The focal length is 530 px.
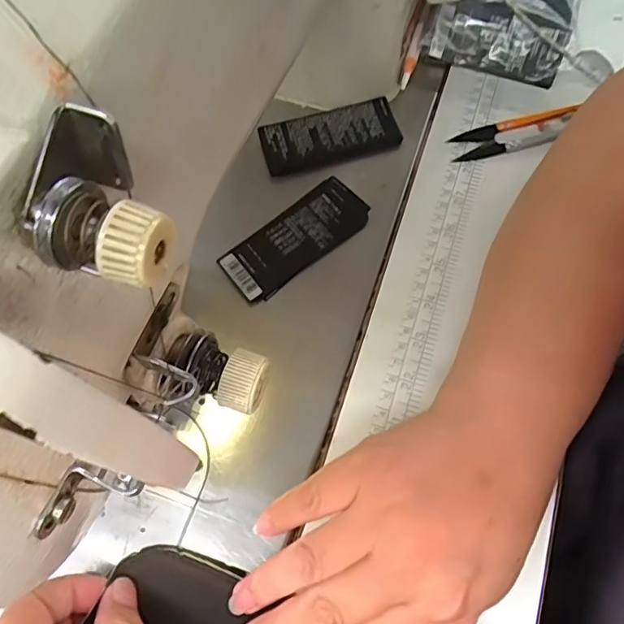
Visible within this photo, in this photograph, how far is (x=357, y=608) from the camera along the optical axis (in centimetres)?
21.5

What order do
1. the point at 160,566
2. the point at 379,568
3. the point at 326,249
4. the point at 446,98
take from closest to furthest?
1. the point at 379,568
2. the point at 160,566
3. the point at 326,249
4. the point at 446,98

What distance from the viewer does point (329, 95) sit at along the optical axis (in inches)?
14.17

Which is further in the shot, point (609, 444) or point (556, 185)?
point (609, 444)

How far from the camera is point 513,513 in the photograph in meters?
0.23

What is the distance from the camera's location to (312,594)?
22.4 centimetres

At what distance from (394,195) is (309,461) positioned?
0.17 metres

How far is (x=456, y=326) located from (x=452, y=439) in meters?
0.09

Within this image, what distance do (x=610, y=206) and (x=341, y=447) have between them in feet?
0.59

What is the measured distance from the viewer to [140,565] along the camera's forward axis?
26.2 cm

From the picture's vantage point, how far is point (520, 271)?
28.4cm

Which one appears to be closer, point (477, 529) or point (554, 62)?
point (477, 529)

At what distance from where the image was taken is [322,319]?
31.3cm

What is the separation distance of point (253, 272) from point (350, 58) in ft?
0.48

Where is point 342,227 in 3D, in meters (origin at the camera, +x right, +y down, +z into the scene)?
(0.019, -0.053, 0.332)

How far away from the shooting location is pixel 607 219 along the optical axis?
256 mm

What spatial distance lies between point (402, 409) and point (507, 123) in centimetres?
20.1

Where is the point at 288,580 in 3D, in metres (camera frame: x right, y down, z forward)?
(-0.010, 0.116, 0.231)

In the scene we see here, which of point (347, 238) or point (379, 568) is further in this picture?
point (347, 238)

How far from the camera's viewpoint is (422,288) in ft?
1.05

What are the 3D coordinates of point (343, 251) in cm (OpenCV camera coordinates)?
(1.9, -3.7, 32.8)

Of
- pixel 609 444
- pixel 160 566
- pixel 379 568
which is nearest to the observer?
pixel 379 568

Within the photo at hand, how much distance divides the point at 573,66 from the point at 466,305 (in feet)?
0.60
